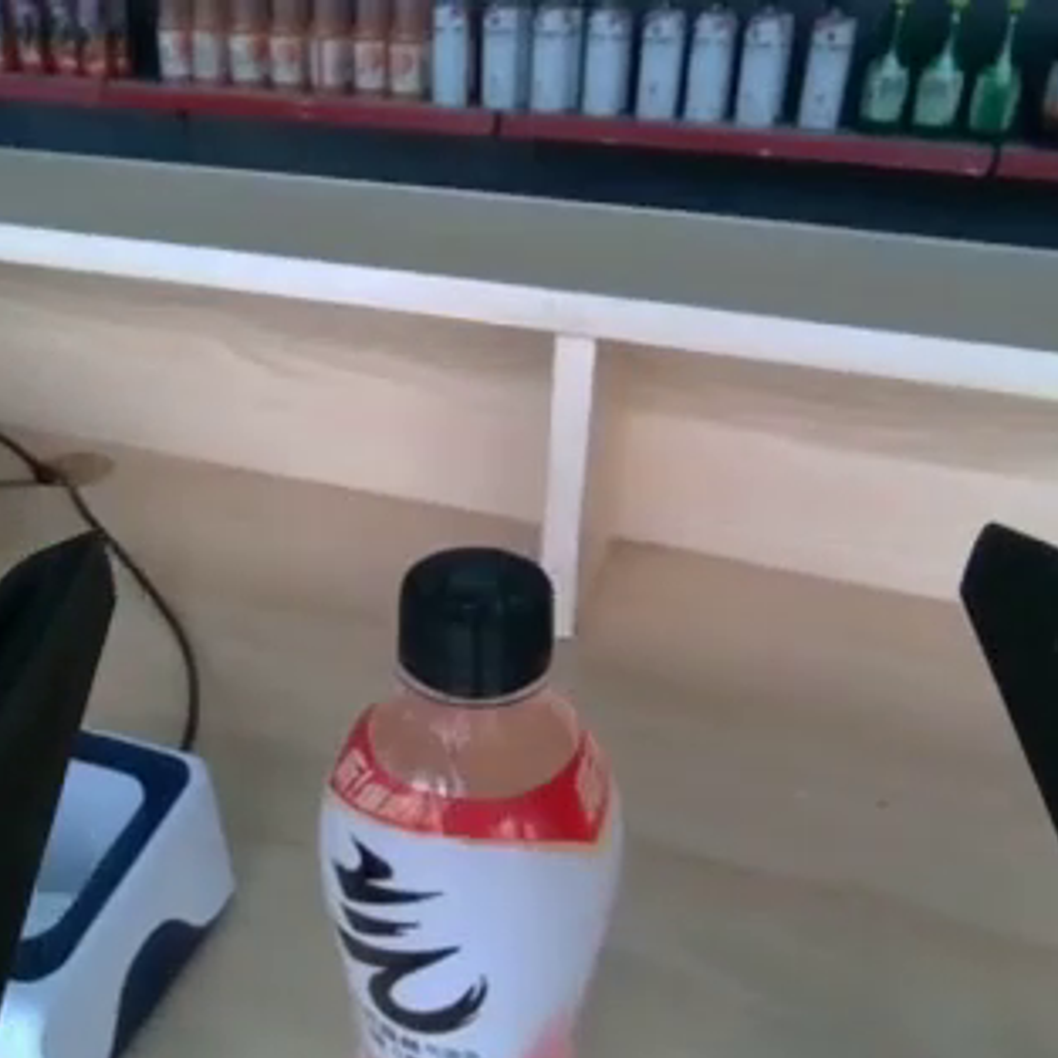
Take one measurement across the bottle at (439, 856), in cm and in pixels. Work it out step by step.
Physical size ≈ 6.0 cm
Edge pixels: (319, 856), (616, 856)
Apparent size = 616 - 319 = 297 px
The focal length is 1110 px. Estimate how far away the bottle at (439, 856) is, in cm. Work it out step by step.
Depth = focal length × physical size / apparent size = 1110 × 6.0 / 297 = 22.4 cm
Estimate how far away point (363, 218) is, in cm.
54.0
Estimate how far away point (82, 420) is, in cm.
72.7
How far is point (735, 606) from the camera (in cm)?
57.2
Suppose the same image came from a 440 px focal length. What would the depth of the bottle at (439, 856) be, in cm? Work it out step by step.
Depth = focal length × physical size / apparent size = 440 × 6.0 / 297 = 8.9 cm
